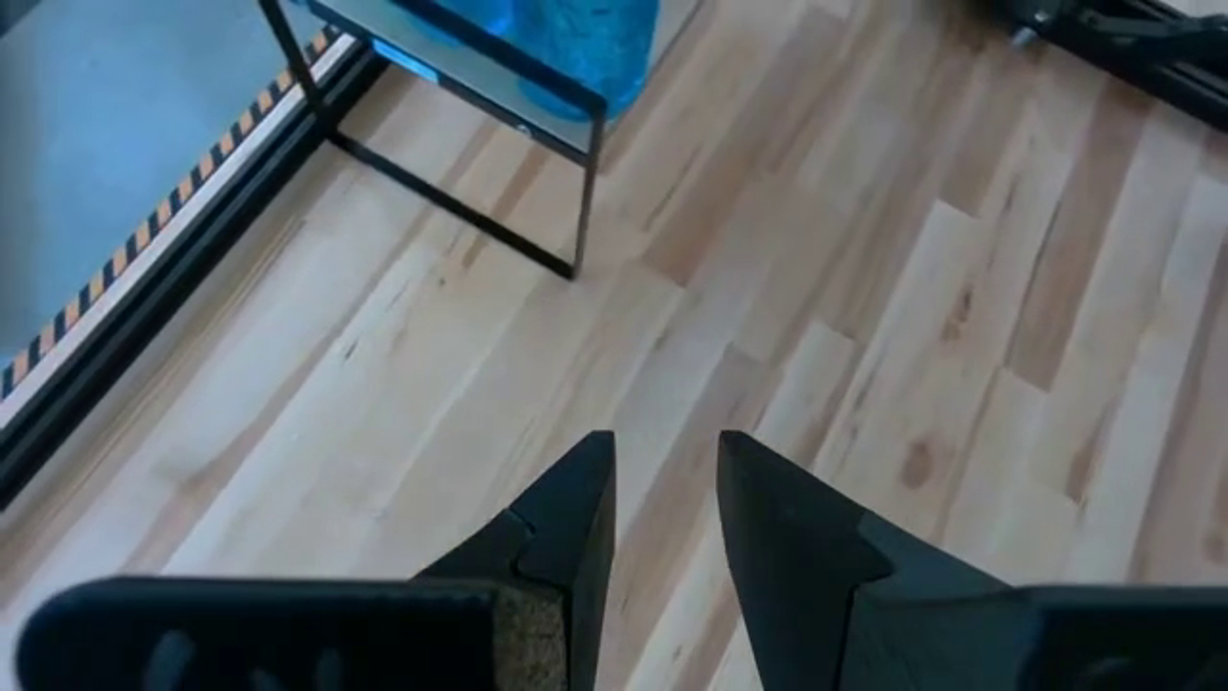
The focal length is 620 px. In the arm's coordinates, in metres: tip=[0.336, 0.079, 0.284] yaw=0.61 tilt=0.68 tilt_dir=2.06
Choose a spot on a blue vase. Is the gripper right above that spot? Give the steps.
Blue vase: at (586, 37)
Where the gripper would land: (593, 533)
Gap right in the image ≈ -0.014 m
Gap up in the image ≈ 0.178 m
Image right, in the arm's axes = (cos(yaw), sin(yaw)) = (cos(0.61), sin(0.61)) = (0.820, 0.573)
Image up, in the arm's axes = (-sin(yaw), cos(yaw)) = (-0.573, 0.820)
Move = gap right * image right + gap up * image up = -0.014 * (0.820, 0.573) + 0.178 * (-0.573, 0.820) = (-0.113, 0.138) m
Target = tip + move = (0.336, 0.079) + (-0.113, 0.138) = (0.223, 0.217) m
Length of the move = sqrt((-0.113)^2 + 0.138^2) = 0.178 m
Lined up (within 0.02 m)? 0.178 >= 0.02, so no
